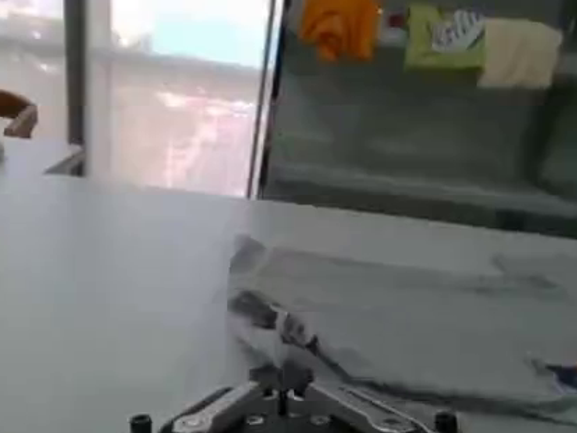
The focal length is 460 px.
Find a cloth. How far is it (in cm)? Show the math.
Location: (337, 29)
Edges: (300, 30), (377, 30)
Span in pixels = 377 - 300 = 77 px
True span ~ 18.3 cm
Distance = focal length * true span / span in pixels = 460 * 18.3 / 77 = 109.3 cm
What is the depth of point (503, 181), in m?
1.412
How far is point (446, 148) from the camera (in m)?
1.586
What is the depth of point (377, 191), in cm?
123.9
